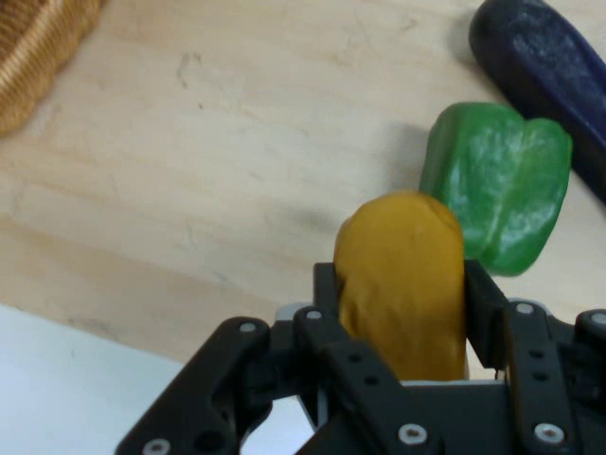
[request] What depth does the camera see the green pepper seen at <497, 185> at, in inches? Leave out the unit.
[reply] 10.4
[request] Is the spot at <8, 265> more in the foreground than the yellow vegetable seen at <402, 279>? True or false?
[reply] False.
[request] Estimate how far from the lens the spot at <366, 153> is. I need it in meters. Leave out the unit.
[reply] 0.326
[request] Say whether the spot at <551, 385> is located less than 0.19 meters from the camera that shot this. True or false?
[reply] True.
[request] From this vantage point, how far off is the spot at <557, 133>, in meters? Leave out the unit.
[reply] 0.272
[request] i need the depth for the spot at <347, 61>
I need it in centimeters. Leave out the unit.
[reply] 33.4
